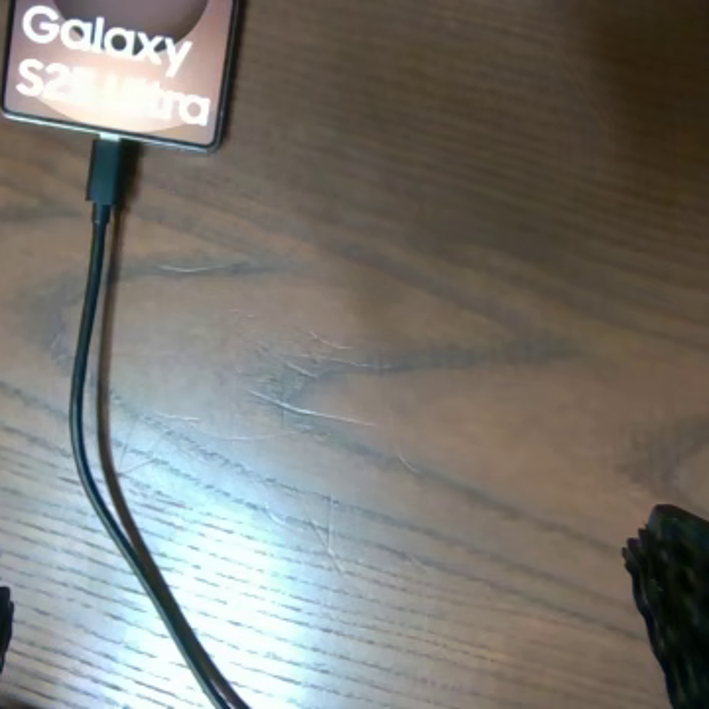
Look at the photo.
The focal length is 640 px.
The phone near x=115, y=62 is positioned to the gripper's left.
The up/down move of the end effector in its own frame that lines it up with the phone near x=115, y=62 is 7.1 centimeters up.
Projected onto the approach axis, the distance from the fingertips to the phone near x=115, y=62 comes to 18.3 centimeters.
